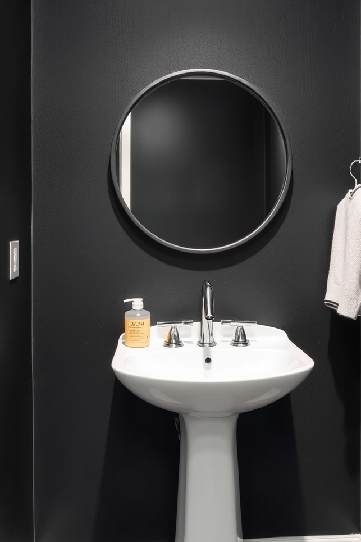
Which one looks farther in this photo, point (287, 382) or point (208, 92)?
point (208, 92)

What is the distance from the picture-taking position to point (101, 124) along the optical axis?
1.98 m

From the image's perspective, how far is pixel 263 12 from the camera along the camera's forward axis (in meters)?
1.97

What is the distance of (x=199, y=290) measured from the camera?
2.00m

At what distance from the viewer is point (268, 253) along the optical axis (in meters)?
2.01

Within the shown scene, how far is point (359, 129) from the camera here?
2005 mm

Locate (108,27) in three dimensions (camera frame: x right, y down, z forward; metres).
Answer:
(-0.24, -0.80, 1.96)

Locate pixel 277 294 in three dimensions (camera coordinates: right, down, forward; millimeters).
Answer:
(329, 78, 2014)

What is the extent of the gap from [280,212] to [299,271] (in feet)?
0.69

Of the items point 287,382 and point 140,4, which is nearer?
point 287,382

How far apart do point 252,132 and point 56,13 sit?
0.75 m

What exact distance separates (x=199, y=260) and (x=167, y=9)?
0.84 m

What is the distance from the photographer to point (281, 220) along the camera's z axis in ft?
6.57

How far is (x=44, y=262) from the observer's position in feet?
6.57

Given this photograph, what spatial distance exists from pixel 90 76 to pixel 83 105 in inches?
3.9

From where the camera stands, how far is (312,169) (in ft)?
6.57

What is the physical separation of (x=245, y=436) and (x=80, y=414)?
56 centimetres

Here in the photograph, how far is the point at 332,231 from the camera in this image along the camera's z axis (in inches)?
79.1

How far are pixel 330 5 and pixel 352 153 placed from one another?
0.50m

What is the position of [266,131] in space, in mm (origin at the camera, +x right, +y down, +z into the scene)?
(289, -468, 1971)

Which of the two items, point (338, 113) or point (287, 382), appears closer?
point (287, 382)
